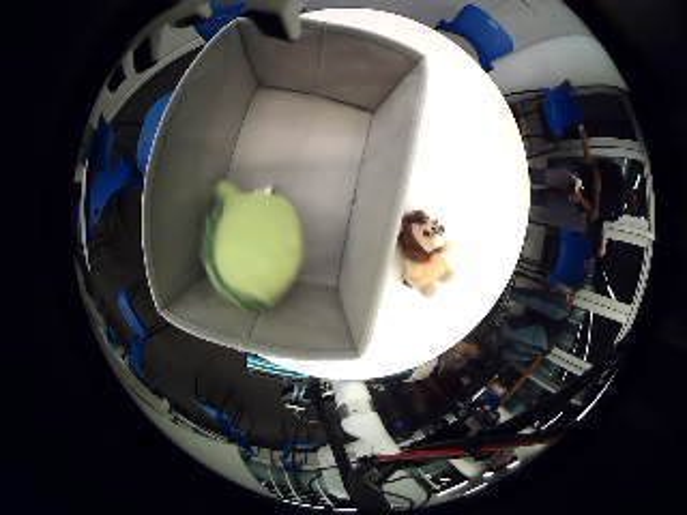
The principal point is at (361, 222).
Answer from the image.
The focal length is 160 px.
> Is the surface at (466, 202) at a shallower depth than the surface at (293, 181)?
No.
> Could you estimate how far the surface at (421, 228) is from the camera (centimeters)?
25.4 centimetres.
> distance from camera to the surface at (479, 202) (centimeters)?
36.0 centimetres.
> how far away is the surface at (303, 209) from the camera in this shot
(Unit: centimeters)
24.2 centimetres.
> What's the distance to the surface at (432, 198) from the camera position (centimeters)?
31.6 centimetres.
